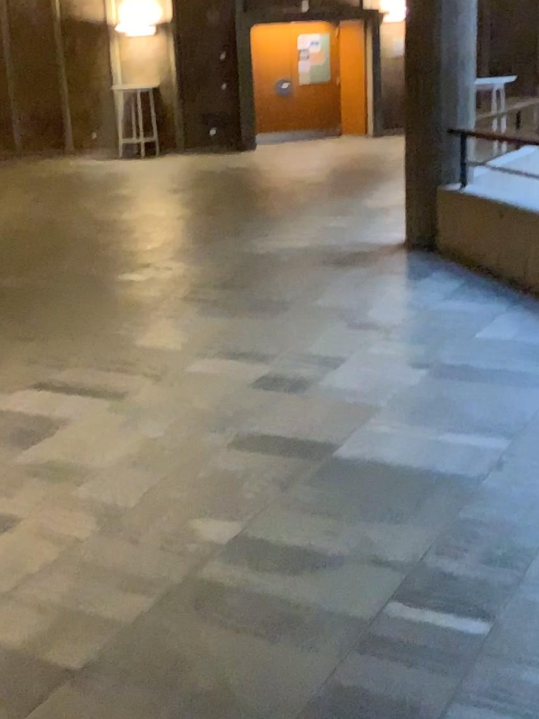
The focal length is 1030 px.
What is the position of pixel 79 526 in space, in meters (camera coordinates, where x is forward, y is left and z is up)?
(3.55, 0.66, -0.58)

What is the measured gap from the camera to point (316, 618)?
294 centimetres

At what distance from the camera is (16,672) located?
108 inches

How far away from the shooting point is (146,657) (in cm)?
279

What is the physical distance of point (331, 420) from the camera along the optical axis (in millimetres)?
4461

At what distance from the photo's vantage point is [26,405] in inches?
188

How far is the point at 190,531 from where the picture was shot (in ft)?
11.4

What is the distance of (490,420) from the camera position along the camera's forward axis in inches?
173

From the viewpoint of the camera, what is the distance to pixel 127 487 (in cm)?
385

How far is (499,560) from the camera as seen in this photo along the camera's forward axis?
10.6 feet
